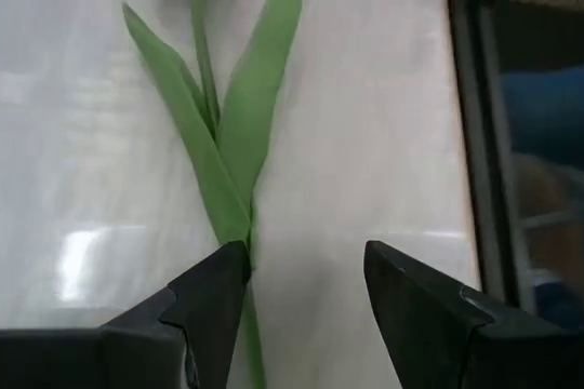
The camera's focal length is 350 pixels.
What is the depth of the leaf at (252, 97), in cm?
13.1
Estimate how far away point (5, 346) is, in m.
0.036
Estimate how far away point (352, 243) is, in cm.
12.7
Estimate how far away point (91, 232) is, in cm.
10.8
